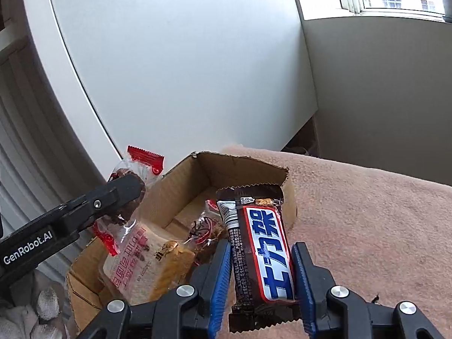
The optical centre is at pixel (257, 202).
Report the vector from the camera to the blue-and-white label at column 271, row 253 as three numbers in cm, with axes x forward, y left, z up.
(11.1, -0.6, -3.2)
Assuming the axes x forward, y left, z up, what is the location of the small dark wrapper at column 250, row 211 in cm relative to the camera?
(12.7, 0.5, -1.3)
